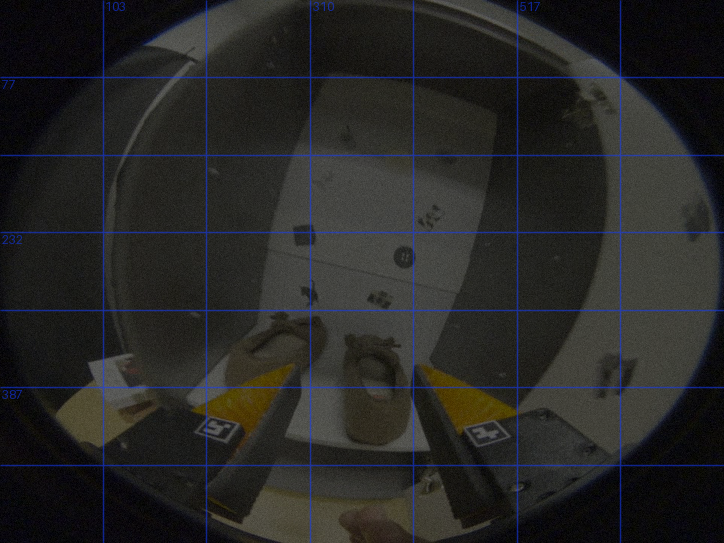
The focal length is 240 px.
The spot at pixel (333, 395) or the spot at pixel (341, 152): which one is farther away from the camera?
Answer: That would be the spot at pixel (341, 152).
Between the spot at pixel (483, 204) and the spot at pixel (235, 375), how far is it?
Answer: roughly 0.467 m
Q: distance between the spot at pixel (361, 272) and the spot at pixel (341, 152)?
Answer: Straight line: 0.234 m.
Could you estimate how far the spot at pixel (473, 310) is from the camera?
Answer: Approximately 0.344 m.
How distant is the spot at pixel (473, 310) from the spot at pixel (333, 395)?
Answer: It's about 0.248 m.
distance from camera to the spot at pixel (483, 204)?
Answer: The spot at pixel (483, 204) sits about 0.379 m away.
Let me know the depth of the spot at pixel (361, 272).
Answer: Around 0.399 m.
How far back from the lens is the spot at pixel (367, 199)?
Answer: Maybe 0.375 m.
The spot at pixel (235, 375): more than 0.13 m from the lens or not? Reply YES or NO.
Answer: YES.
